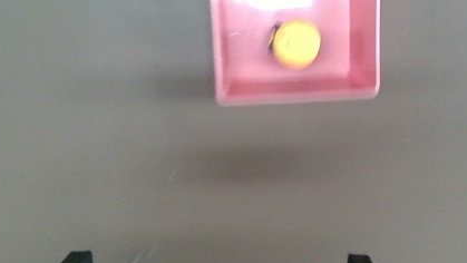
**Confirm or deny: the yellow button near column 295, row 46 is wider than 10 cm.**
no

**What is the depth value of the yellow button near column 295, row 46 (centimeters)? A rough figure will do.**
I'd say 36 cm.

